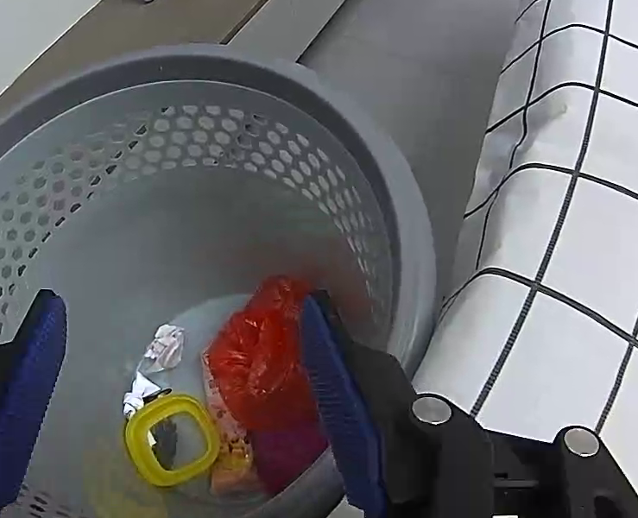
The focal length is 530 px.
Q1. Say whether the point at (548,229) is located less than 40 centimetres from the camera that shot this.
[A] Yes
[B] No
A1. [A]

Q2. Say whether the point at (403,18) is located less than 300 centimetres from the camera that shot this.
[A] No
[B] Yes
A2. [B]

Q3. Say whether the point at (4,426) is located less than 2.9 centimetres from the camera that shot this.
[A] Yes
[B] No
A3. [B]

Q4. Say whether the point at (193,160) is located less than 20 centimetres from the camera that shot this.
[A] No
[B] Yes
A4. [A]

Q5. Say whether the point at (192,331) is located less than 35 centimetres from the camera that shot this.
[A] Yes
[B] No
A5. [B]

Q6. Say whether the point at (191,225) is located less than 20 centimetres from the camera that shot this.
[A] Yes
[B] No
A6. [B]

